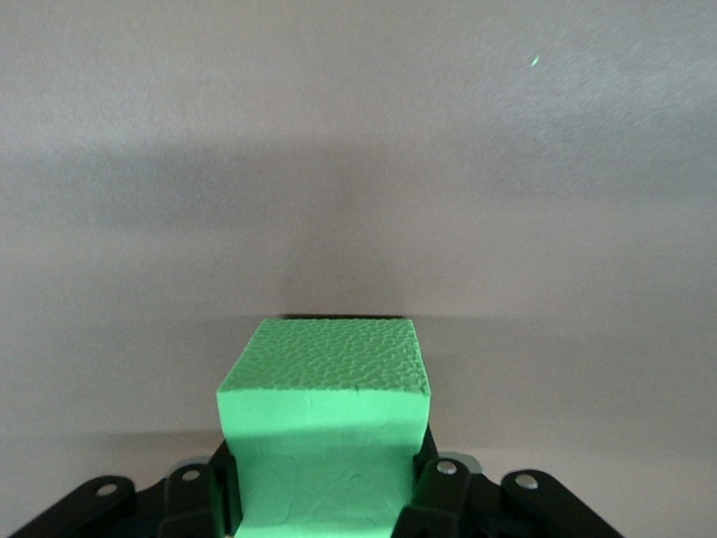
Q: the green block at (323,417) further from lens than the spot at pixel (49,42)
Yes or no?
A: no
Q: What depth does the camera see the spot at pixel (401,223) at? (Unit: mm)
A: around 167 mm
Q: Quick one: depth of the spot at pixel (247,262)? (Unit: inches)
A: around 6.9 in
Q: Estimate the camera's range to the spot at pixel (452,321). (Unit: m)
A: around 0.177 m
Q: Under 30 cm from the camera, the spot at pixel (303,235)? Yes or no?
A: yes
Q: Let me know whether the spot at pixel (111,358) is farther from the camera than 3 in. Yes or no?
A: yes
